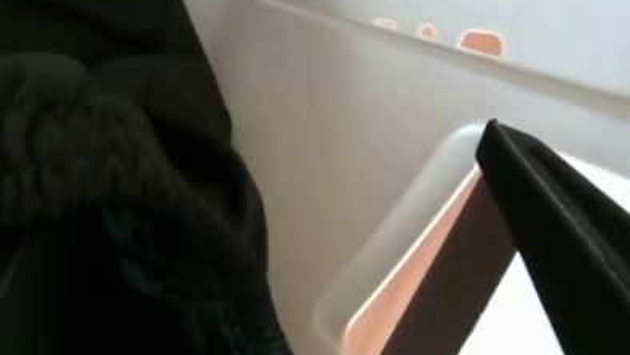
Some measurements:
Q: Let me know the depth of pixel (283,237). I need it in inches.
A: Approximately 10.2 in
Q: How far from the camera would you say pixel (432,82) is, in inches?
A: Approximately 10.1 in
Q: Looking at this photo, what's the depth of pixel (603,16), in inches?
A: Approximately 8.0 in
Q: What depth does the camera see pixel (309,165) at, in inches?
A: Approximately 11.0 in
Q: Tell me if pixel (541,95) is beyond 17 in from the camera. Reply YES or NO.
A: NO
Q: Tell me the distance from the viewpoint to pixel (413,223). I need it in inches.
A: Approximately 9.3 in
Q: How far is pixel (418,154) from where the picture was taken, in inches?
A: Approximately 9.8 in
